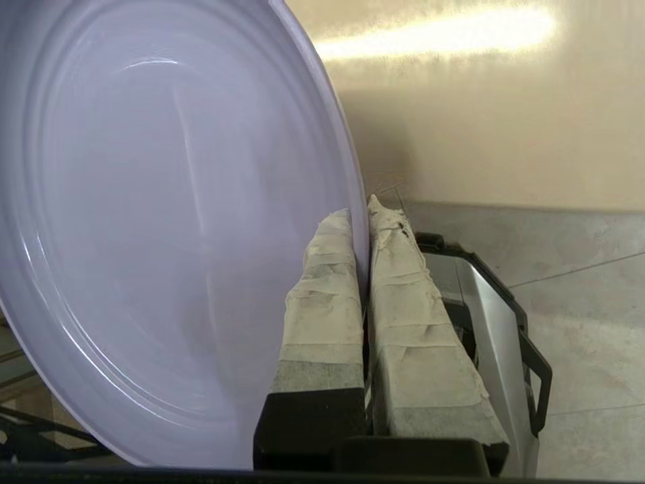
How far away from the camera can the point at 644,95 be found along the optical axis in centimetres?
16.8

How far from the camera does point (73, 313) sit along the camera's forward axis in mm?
210

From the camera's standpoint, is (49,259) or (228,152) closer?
(228,152)

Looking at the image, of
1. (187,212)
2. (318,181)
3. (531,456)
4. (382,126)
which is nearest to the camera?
(318,181)

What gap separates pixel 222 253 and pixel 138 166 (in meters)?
0.05

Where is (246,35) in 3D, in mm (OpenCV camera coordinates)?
(-25, -69, 146)

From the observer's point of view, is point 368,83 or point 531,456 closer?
point 368,83

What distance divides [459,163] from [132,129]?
5.76 inches

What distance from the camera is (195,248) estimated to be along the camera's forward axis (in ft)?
0.61

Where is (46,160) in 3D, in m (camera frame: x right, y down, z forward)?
(-0.126, -0.037, 0.199)

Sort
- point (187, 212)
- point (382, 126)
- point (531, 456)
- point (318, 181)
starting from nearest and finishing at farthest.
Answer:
point (318, 181)
point (187, 212)
point (382, 126)
point (531, 456)

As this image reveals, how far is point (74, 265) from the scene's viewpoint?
0.21 metres

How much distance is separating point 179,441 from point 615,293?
1043 mm

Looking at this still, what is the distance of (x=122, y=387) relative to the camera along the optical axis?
203 millimetres

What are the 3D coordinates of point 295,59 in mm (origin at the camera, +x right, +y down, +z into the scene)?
(-8, -57, 136)

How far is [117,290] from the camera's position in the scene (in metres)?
0.21

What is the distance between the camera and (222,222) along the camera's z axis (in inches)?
6.94

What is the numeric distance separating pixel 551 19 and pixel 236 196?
149mm

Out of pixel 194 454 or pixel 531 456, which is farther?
pixel 531 456

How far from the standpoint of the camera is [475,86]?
19.6 centimetres

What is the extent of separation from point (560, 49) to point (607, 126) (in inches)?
1.48

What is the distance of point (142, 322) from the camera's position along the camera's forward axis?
0.669 feet
